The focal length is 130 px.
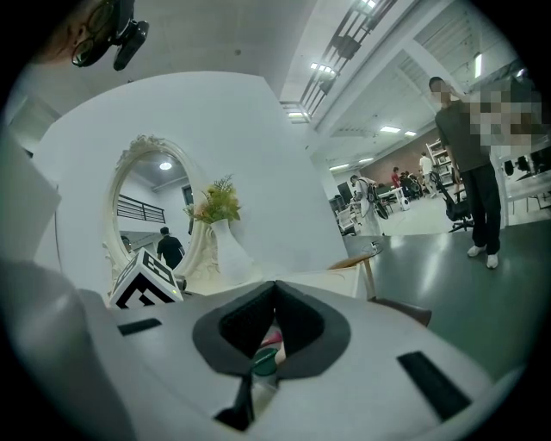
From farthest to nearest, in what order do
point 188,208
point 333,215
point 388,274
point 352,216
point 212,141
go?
1. point 352,216
2. point 388,274
3. point 333,215
4. point 212,141
5. point 188,208

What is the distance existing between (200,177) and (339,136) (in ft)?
11.553

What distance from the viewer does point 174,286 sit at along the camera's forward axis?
0.128 metres

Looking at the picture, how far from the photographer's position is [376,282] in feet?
4.053

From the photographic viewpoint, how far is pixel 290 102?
8.141 feet

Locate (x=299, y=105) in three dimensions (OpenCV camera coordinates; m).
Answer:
(0.590, -2.749, 2.535)

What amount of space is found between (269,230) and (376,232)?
3235 mm

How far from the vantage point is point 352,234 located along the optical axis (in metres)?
3.201

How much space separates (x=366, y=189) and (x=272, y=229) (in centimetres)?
290.5

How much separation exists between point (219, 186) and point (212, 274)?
1.054 ft

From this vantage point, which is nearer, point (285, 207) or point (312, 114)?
point (285, 207)

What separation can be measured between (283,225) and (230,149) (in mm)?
424

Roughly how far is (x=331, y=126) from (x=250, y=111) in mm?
2397

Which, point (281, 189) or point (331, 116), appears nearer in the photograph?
point (281, 189)

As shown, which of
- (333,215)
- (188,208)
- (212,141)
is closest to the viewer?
(188,208)

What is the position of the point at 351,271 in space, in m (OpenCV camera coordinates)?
(0.158, 0.109, 0.233)

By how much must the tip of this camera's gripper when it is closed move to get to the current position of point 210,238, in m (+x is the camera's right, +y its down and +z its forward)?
(-0.231, 0.019, 0.343)

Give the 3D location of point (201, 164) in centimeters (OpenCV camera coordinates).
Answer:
(-31.6, -23.7, 49.6)

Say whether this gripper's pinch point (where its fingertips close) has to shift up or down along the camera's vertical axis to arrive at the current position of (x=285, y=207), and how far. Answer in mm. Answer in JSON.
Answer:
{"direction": "up", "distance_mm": 105}

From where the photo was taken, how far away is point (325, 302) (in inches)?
2.70

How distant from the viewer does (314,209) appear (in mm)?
612

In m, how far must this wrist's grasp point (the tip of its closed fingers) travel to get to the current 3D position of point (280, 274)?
0.461

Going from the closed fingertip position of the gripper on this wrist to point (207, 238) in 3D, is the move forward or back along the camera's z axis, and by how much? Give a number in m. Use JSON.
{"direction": "forward", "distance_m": 0.340}

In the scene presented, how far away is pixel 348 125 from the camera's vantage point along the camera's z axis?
2.517m

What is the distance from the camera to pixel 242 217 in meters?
0.521

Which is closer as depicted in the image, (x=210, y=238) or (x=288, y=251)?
(x=210, y=238)

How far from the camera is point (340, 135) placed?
2731 mm
